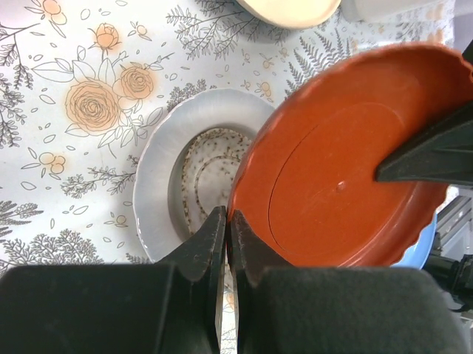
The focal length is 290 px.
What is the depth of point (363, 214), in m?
0.202
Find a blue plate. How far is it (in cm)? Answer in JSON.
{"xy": [416, 254], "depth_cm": 45.4}
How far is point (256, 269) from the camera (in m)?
0.074
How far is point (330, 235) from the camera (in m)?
0.194
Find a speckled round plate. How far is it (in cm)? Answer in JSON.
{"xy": [212, 158], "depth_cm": 26.7}
